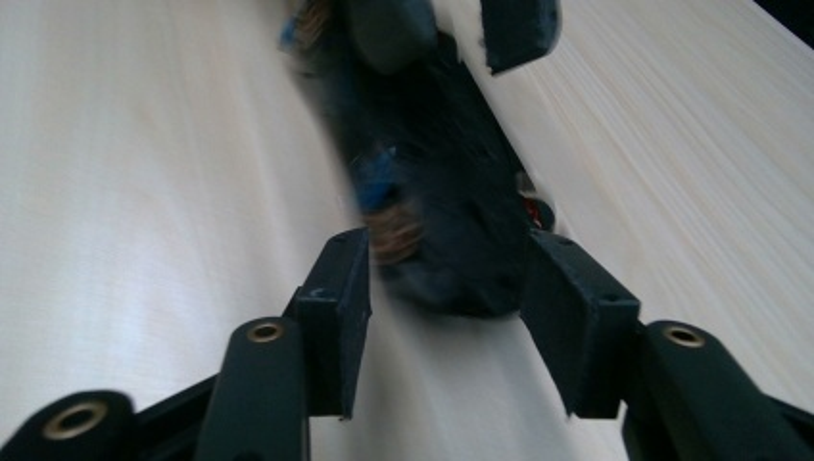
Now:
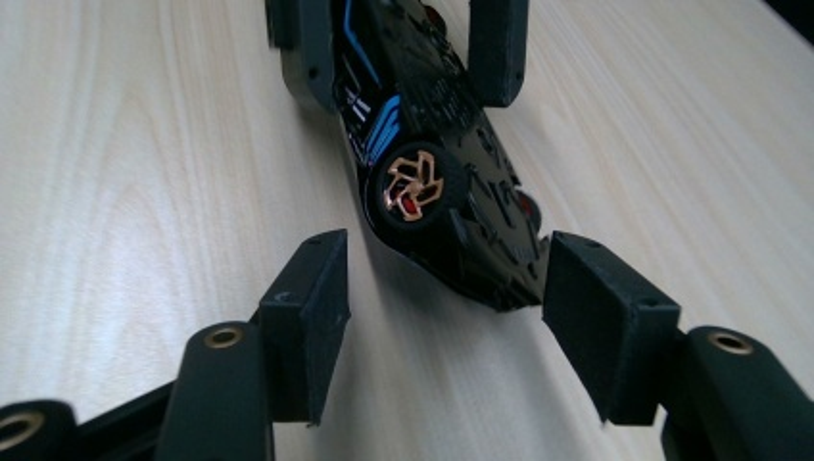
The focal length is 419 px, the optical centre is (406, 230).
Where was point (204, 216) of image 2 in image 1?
[215, 216]
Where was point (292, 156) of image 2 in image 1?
[292, 159]
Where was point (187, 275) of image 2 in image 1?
[203, 269]
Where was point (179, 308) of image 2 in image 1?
[198, 298]
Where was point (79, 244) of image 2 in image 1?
[105, 247]
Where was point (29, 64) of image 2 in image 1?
[50, 90]
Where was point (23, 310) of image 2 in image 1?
[62, 305]
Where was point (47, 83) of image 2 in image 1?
[66, 106]
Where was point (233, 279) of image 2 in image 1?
[244, 271]
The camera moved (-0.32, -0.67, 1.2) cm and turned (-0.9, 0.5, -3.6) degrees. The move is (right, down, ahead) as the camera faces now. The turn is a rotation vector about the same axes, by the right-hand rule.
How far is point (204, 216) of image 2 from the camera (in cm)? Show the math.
In image 1: (215, 216)
Lens distortion: small
Without the rotation = (215, 216) rotated by (0.9, -0.5, 3.6) degrees = (212, 197)
Shift in y = 197 - 216 = -19 px
Pixels from centre = 197 - 230 = -33 px
Depth = (focal length * move down - pixels from centre * move ahead) / shift = (419 * (-0.67) - (-33) * 1.2) / (-19) = (-280.73 - (-39.6)) / (-19) = -241.13 / (-19) = 12.7 cm
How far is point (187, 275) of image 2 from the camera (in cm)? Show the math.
In image 1: (203, 269)
Lens distortion: small
Without the rotation = (203, 269) rotated by (0.9, -0.5, 3.6) degrees = (197, 250)
Shift in y = 250 - 275 = -25 px
Pixels from centre = 250 - 230 = 20 px
Depth = (focal length * move down - pixels from centre * move ahead) / shift = (419 * (-0.67) - 20 * 1.2) / (-25) = (-280.73 - 24) / (-25) = -304.73 / (-25) = 12.2 cm
